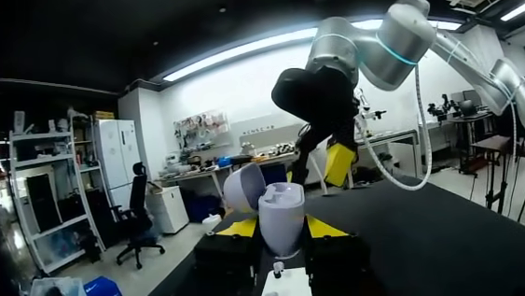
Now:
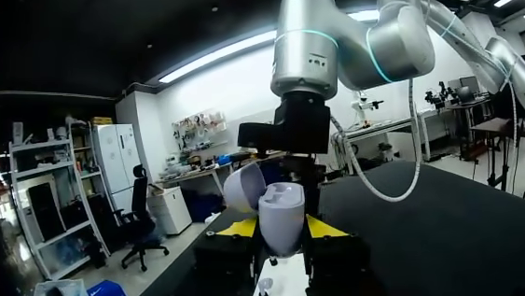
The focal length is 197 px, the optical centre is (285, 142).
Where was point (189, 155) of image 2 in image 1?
[190, 155]
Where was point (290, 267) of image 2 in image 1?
[293, 279]
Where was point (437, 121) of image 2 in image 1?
[439, 134]
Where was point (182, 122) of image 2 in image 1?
[184, 122]
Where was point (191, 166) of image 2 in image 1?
[191, 166]
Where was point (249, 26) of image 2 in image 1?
[256, 29]
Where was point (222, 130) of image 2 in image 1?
[224, 132]
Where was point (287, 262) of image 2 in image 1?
[290, 276]
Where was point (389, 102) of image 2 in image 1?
[391, 113]
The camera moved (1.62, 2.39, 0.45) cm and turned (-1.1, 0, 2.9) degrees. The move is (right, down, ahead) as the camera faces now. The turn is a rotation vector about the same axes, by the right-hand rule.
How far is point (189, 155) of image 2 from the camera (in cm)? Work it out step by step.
In image 1: (190, 155)
Lens distortion: too large to triangulate
Depth by eye ≈ 331.9 cm
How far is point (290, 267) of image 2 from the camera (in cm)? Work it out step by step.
In image 1: (293, 279)
Lens distortion: too large to triangulate
Depth by eye ≈ 25.6 cm
